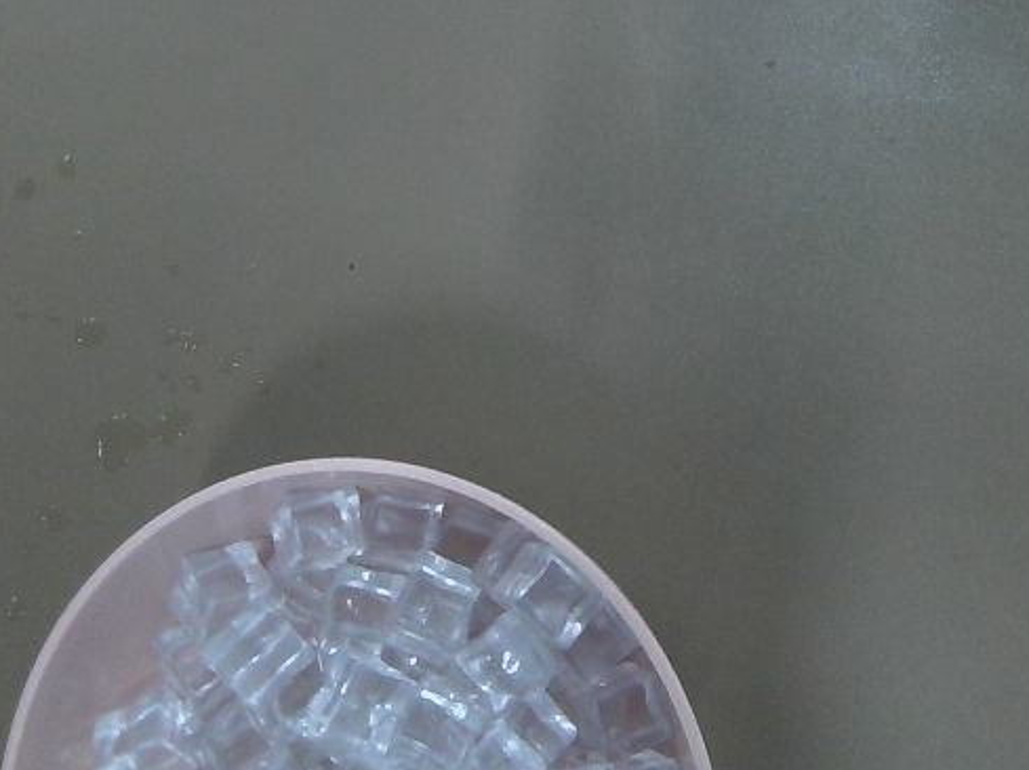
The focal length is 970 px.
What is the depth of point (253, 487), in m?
0.28
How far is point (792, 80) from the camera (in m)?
0.35
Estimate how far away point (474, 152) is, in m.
0.37
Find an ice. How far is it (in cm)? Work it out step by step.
Pixel: (537, 583)
Endpoints: (509, 563), (584, 619)
Apparent size = √((584 - 509)² + (619 - 563)²) = 94 px
True size ≈ 2.7 cm
Distance from the camera = focal length · true size / apparent size = 970 · 2.7 / 94 = 27.9 cm
